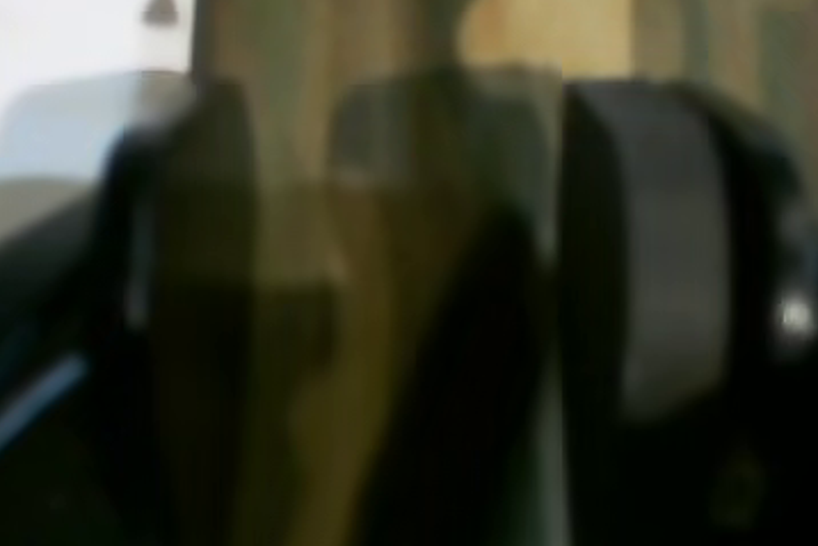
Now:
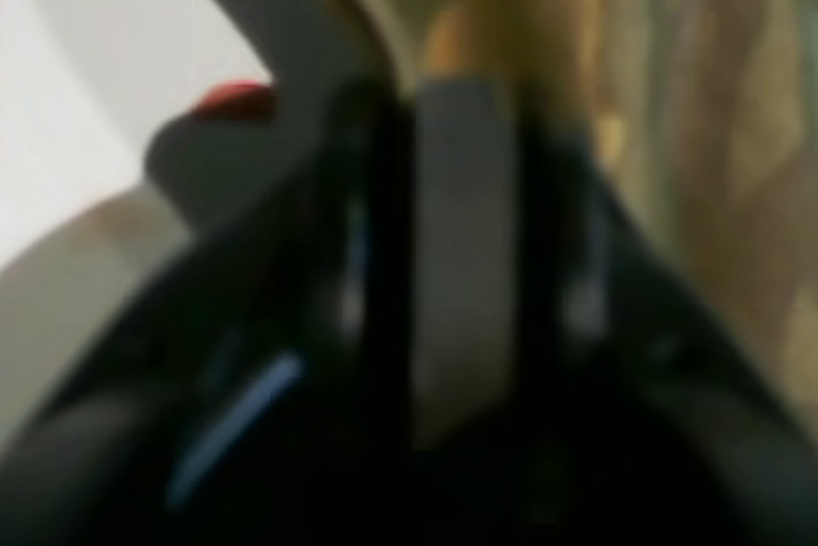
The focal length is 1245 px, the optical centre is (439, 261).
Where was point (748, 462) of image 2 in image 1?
on the gripper
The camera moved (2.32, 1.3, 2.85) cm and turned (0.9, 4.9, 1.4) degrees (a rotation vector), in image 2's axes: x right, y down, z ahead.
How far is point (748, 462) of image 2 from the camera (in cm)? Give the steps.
Match in image 1: it moves with the camera, so can't triangulate
Estimated depth ≈ 7.7 cm
